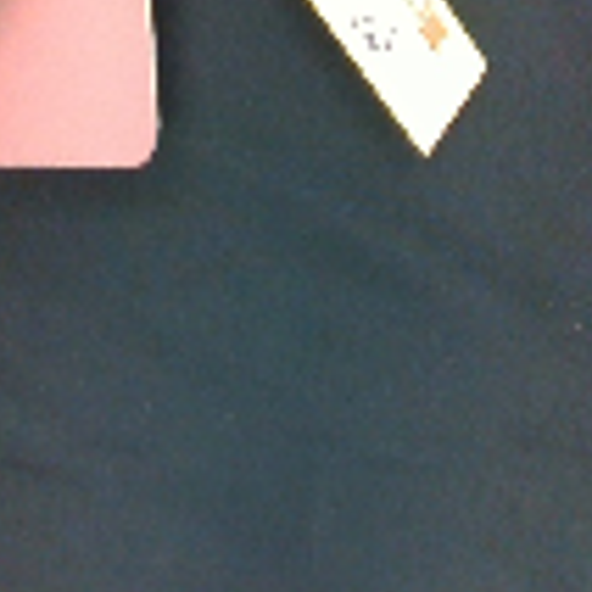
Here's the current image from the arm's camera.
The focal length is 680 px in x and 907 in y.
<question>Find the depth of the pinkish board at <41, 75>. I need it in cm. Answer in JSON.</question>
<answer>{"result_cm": 27.3}</answer>
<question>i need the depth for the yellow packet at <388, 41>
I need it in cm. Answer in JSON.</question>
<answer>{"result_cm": 27.9}</answer>
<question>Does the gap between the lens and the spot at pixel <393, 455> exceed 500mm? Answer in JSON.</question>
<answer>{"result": false}</answer>
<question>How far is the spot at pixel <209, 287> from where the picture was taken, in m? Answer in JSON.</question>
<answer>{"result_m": 0.337}</answer>
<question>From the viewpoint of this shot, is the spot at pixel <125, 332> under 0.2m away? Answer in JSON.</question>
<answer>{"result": false}</answer>
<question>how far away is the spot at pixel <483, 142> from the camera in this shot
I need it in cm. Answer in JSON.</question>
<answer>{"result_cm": 32.3}</answer>
